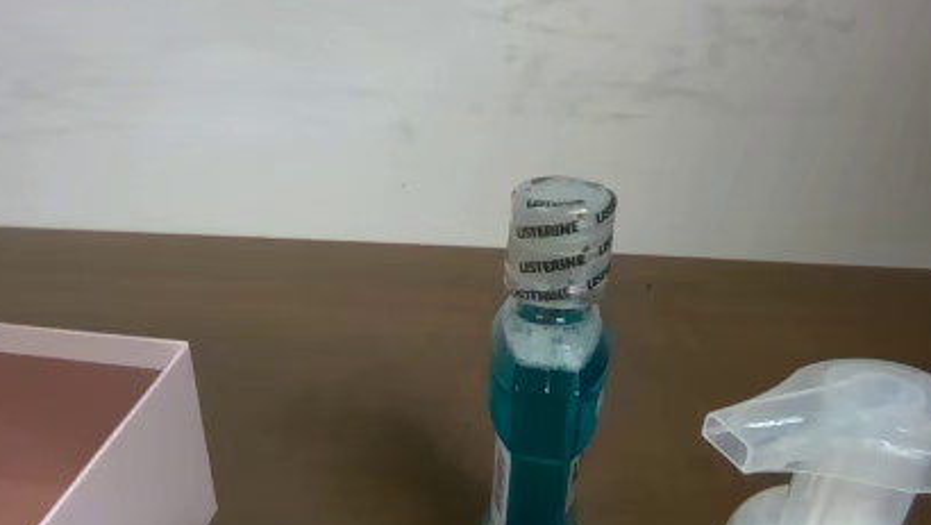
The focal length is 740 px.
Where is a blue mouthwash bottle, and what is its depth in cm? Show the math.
Pixel: (548, 332)
Endpoints: (490, 415), (597, 422)
Size in the image = √((597 - 490)² + (422 - 415)²) = 107 px
Physical size ≈ 3.3 cm
Depth = focal length × physical size / size in the image = 740 × 3.3 / 107 = 22.8 cm
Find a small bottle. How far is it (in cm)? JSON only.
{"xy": [866, 428], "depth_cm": 13.8}
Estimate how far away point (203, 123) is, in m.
0.594
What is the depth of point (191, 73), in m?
0.575
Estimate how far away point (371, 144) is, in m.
0.587
